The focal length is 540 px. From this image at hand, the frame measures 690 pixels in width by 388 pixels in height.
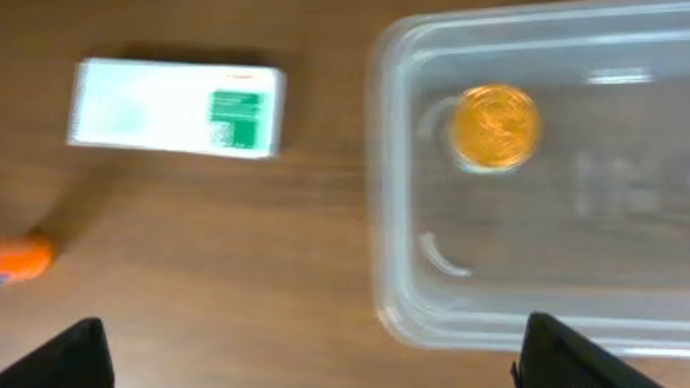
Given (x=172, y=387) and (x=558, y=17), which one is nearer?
(x=558, y=17)

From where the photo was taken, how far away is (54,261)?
0.353 m

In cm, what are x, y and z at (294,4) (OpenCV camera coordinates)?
(-3.2, -12.0, 33.4)

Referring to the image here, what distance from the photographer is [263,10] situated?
337mm

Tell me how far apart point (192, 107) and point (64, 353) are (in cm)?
24.9

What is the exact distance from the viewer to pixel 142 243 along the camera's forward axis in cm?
34.4

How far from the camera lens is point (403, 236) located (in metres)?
0.320

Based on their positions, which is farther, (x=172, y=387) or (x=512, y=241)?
(x=172, y=387)

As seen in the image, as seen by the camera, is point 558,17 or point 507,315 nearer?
point 558,17

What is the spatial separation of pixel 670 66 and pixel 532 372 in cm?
27.2

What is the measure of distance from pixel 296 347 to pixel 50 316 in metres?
0.166

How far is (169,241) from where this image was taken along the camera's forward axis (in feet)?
1.118

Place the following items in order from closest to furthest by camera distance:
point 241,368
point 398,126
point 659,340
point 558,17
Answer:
point 558,17, point 398,126, point 659,340, point 241,368

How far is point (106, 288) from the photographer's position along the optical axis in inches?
13.64

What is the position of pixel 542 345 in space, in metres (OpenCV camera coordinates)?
(0.032, 0.024, 0.091)

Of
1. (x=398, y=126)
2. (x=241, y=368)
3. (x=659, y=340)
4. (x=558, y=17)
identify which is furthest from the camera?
(x=241, y=368)

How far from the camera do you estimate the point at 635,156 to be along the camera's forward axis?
0.302m

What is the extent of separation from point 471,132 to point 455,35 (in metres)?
0.056

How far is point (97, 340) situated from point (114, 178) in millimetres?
281

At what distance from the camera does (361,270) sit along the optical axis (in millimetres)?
323

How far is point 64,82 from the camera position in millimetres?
356

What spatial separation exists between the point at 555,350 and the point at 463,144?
0.614ft

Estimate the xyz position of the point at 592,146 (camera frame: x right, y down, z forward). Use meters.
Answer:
(0.137, -0.027, 0.306)
